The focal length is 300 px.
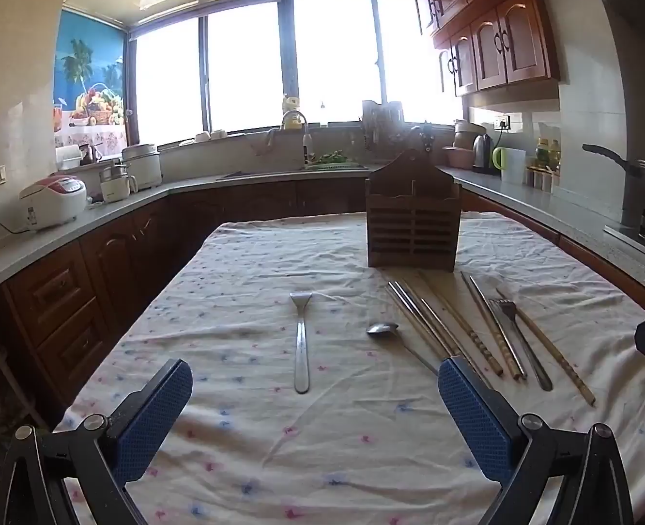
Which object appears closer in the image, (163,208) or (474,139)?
(163,208)

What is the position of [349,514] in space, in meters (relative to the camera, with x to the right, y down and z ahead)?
(0.018, 0.151, 0.133)

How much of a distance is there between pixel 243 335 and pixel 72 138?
1.973 m

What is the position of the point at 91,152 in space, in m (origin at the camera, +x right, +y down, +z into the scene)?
(-1.416, -0.699, 1.346)

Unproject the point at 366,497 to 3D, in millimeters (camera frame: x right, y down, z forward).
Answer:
(29, 146, 143)

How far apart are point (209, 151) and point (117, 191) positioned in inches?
31.39

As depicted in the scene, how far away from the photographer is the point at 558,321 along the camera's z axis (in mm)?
290

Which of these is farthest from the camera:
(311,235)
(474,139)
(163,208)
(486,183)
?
(474,139)

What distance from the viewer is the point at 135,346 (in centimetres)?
29.0

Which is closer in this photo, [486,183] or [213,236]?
[213,236]

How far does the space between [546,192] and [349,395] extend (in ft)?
3.895

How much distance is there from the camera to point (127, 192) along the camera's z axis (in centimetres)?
133.1

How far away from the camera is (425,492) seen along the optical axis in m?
0.140

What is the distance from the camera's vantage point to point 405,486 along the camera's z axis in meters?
0.148

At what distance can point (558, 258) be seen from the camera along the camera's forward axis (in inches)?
18.11

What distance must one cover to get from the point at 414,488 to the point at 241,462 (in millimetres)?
119

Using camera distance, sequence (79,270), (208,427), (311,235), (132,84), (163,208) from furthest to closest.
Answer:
(132,84)
(163,208)
(79,270)
(311,235)
(208,427)

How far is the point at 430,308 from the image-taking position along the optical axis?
13.75 inches

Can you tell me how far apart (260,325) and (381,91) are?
2.103 meters

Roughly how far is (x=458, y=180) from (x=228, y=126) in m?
1.697

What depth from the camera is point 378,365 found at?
0.264m

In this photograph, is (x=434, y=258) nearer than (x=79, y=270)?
Yes

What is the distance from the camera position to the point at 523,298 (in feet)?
1.146
